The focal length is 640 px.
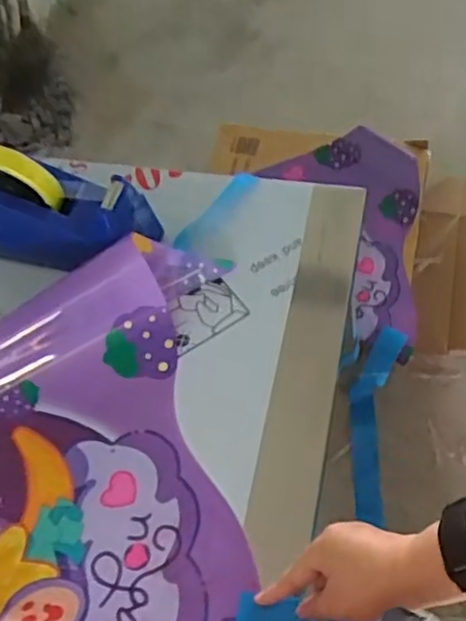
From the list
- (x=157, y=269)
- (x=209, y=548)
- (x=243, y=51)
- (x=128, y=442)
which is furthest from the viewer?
(x=243, y=51)

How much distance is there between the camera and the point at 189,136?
1.346 m

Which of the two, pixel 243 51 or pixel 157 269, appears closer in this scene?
pixel 157 269

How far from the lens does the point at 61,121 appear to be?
141.1 cm

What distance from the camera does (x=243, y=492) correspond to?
1.843ft

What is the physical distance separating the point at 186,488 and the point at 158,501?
25 mm

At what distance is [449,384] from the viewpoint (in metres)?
1.017

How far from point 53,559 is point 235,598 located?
15.6 cm

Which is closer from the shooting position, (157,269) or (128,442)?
(128,442)

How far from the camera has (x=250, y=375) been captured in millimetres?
617

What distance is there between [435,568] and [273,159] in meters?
0.856

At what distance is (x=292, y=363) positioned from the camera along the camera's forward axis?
0.734m

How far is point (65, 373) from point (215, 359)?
13.5 centimetres

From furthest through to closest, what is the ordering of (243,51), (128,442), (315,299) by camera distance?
(243,51), (315,299), (128,442)

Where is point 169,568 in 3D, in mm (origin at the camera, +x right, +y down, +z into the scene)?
(-47, 210, 531)

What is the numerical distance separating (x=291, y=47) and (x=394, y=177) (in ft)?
1.398

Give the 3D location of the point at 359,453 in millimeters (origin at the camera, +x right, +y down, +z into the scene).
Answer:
(201, 224, 972)

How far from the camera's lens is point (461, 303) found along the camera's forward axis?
109.7 cm

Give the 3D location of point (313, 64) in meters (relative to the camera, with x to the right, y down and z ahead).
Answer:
(0.173, -0.494, 1.307)

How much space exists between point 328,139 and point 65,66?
2.154 ft

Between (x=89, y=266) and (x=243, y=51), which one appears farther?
(x=243, y=51)

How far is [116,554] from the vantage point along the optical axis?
548 mm

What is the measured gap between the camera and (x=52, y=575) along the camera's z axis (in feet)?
1.807
